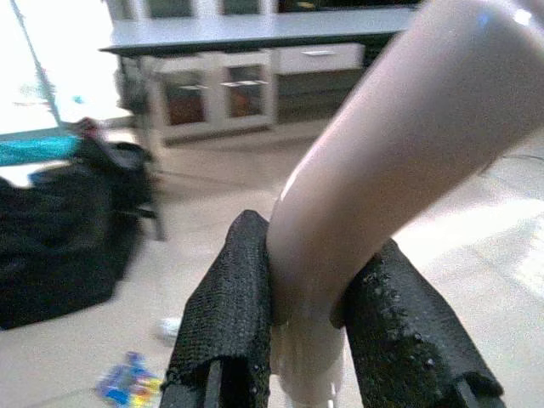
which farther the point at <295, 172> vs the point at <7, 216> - the point at <7, 216>
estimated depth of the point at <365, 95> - 6.2 centimeters
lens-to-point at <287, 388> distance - 9.9 centimeters
